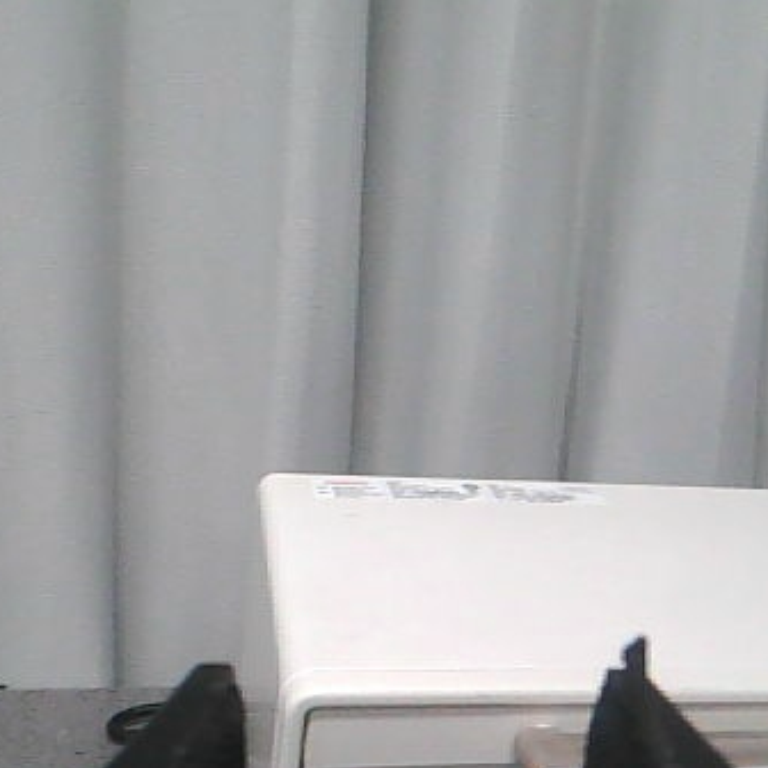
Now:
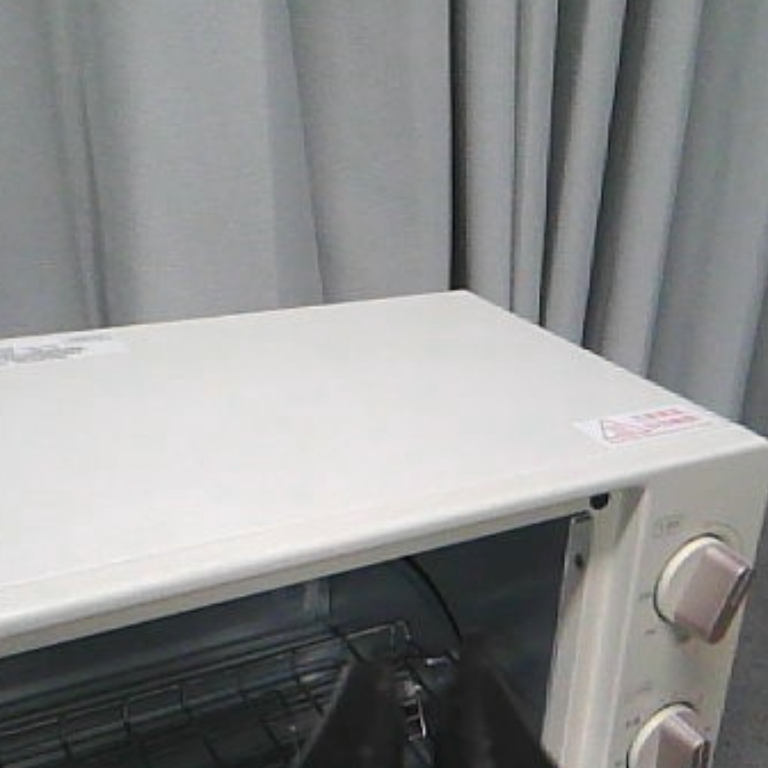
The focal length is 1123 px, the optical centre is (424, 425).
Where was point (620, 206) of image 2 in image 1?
out of view
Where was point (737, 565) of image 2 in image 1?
out of view
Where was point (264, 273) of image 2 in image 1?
[707, 448]
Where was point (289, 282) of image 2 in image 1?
[727, 459]
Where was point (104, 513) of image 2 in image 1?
[599, 628]
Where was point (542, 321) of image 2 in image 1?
out of view
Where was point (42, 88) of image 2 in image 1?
[559, 283]
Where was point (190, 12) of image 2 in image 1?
[687, 236]
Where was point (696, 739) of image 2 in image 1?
out of view
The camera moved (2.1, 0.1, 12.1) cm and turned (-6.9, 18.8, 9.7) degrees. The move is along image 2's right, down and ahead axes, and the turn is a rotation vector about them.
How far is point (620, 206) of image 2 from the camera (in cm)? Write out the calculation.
Match in image 1: out of view, so can't triangulate
Depth ≈ 81.2 cm
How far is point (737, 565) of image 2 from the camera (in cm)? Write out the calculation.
Match in image 1: out of view, so can't triangulate
Depth ≈ 39.1 cm
